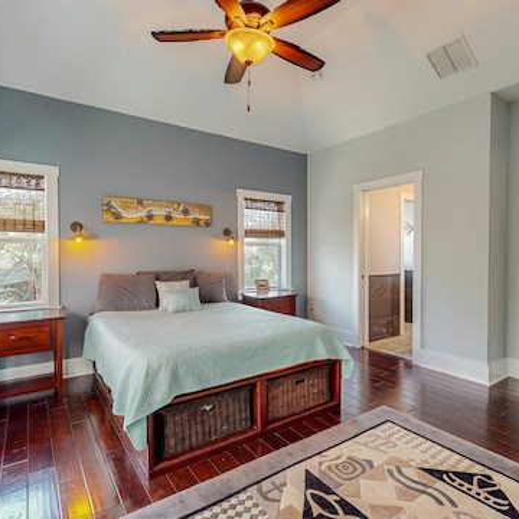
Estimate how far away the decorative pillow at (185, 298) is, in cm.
360.5
